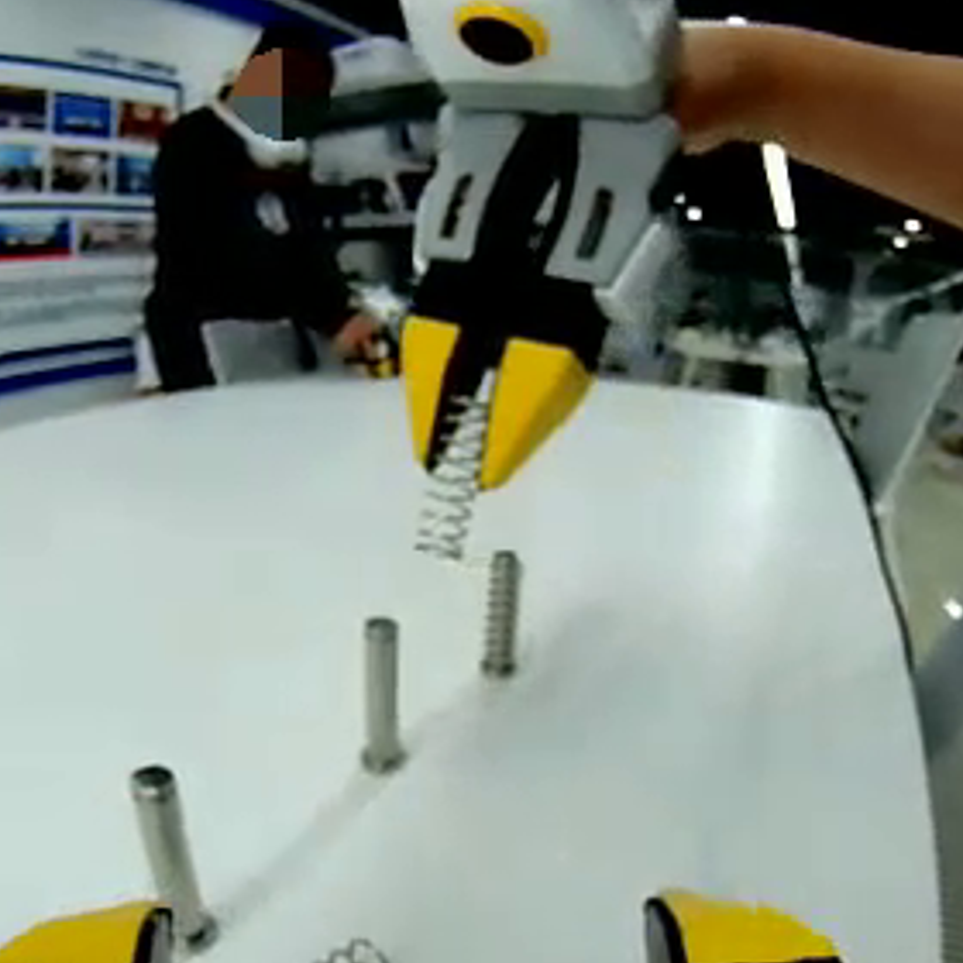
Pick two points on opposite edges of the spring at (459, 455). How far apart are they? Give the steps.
Physical size ≈ 5.1 cm
Endpoints: (438, 553), (473, 396)
Size in the image = √((473 - 438)² + (553 - 396)²) = 161 px
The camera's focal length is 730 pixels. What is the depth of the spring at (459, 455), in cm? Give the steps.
Distance = focal length × physical size / size in the image = 730 × 5.1 / 161 = 23.1 cm
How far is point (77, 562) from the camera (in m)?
0.47
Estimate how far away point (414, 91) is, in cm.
234.3
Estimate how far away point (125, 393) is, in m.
2.57
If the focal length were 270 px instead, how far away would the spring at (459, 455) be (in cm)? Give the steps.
Distance = focal length × physical size / size in the image = 270 × 5.1 / 161 = 8.6 cm
